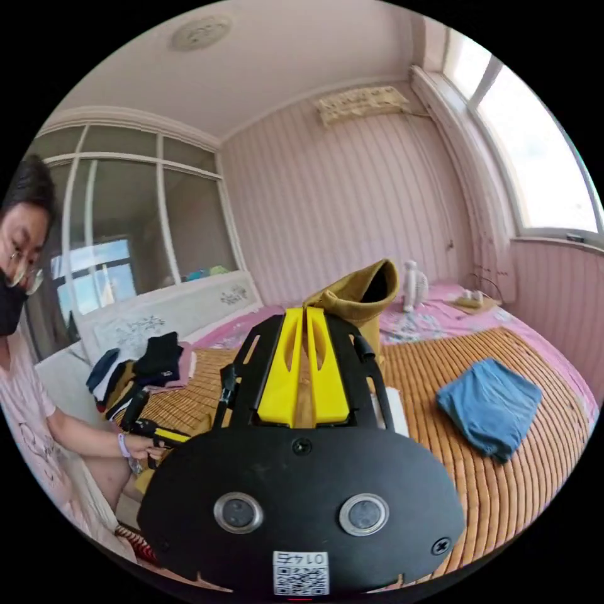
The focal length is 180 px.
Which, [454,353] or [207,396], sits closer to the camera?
[454,353]

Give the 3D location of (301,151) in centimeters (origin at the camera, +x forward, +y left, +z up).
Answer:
(159.7, 1.6, 183.6)

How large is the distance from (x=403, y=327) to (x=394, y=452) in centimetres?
95.8

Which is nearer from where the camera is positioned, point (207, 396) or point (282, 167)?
point (207, 396)

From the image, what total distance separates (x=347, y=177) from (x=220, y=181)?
1750mm

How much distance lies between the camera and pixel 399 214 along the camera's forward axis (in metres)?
1.473

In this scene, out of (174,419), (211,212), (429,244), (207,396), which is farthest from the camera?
(211,212)

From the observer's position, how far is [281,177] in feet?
5.833

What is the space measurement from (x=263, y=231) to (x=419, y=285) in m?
1.845

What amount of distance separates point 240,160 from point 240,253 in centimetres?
138.0

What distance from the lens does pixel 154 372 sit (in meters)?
0.690

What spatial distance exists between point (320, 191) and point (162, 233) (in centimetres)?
171.2

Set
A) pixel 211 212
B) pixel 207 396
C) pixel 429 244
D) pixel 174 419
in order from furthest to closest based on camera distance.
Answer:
pixel 211 212, pixel 429 244, pixel 207 396, pixel 174 419

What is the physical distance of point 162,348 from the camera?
811mm

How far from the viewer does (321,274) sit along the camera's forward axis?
6.558 feet

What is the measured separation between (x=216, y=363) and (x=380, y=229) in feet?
6.085

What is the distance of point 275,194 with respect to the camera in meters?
1.871

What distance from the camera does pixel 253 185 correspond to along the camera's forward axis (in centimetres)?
191.7

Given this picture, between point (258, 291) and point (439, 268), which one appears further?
point (258, 291)

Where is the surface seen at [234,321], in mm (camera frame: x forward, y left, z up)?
(1740, 714, -147)

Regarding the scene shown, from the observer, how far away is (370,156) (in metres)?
1.360

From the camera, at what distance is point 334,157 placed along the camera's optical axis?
150.5cm

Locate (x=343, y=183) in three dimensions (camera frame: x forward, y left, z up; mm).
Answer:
(1577, -436, 1325)
